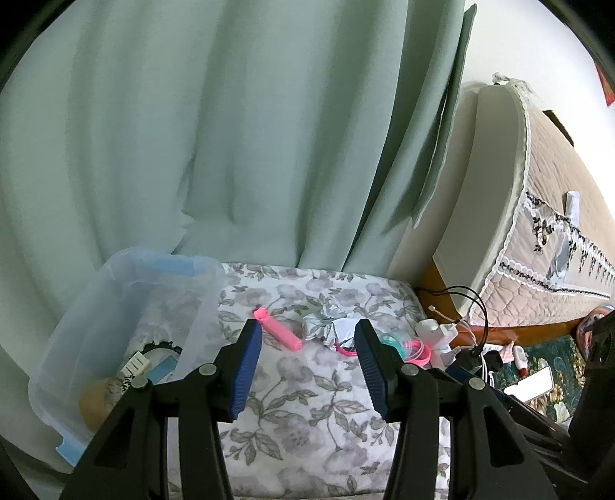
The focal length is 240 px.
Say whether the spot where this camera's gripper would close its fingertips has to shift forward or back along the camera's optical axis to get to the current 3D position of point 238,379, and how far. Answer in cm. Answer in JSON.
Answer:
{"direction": "back", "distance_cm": 5.3}

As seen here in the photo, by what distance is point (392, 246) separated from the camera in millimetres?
542

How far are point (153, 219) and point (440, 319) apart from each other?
2.114ft

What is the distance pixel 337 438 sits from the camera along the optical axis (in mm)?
273

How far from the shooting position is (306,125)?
0.38m

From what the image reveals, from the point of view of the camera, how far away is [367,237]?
0.50m

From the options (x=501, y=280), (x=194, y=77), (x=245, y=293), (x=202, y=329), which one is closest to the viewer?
(x=202, y=329)

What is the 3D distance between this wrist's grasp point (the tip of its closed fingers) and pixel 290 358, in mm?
282

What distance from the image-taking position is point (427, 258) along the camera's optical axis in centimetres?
53.3

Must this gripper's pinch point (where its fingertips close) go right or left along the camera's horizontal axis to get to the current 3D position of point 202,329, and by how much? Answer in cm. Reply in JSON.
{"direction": "left", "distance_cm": 10.9}

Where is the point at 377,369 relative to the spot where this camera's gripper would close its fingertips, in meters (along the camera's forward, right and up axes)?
(-0.050, 0.027, -0.005)

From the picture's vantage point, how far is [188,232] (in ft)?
1.71

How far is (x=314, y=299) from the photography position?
1.655ft

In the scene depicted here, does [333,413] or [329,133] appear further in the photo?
[329,133]

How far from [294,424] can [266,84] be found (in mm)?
524

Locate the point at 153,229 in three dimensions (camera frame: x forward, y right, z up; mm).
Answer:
(417, -321, 74)

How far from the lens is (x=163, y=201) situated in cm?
40.5

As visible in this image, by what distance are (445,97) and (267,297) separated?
0.53 meters

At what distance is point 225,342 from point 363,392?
25.3cm

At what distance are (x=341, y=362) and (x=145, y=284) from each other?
36.3 cm

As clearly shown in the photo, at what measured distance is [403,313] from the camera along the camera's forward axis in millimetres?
504

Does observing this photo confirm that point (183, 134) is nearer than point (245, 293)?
Yes

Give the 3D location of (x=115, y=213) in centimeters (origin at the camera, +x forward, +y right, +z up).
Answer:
(34.6, -37.5, 9.9)

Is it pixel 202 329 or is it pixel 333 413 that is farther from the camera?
pixel 333 413

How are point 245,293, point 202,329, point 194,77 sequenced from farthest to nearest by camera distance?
point 245,293
point 194,77
point 202,329

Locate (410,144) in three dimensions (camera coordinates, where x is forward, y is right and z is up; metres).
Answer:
(0.349, 0.184, 0.211)

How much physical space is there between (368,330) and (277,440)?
27.5 centimetres
